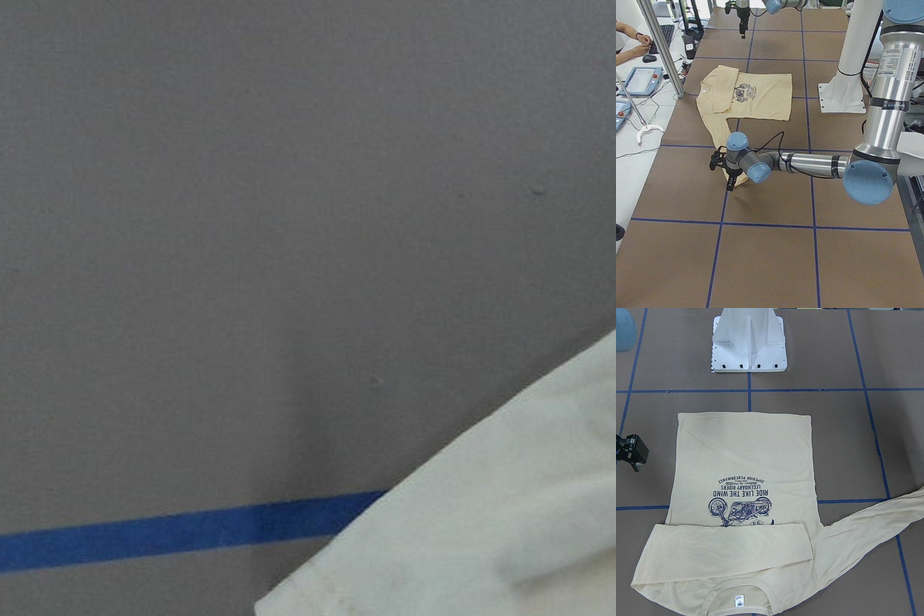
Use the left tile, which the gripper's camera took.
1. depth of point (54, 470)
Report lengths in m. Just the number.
0.185
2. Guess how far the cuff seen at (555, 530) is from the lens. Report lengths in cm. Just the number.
17.2
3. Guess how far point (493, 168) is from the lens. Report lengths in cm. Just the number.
19.7
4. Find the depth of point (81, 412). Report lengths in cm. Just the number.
18.7
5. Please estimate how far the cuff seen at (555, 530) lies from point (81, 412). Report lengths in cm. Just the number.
12.8
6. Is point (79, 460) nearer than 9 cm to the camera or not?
no
